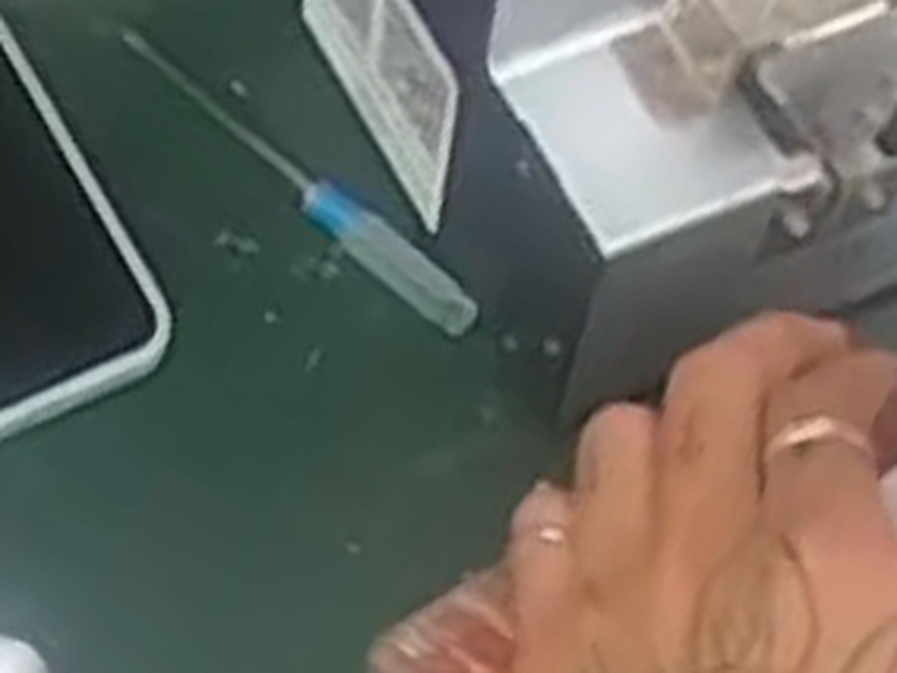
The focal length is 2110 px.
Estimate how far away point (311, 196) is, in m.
0.536
